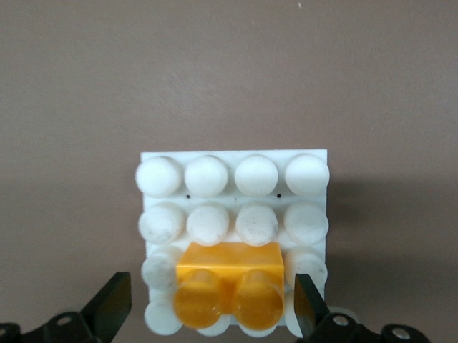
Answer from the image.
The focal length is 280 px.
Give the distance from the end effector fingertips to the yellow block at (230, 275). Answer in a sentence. Distance is 0.4 inches.
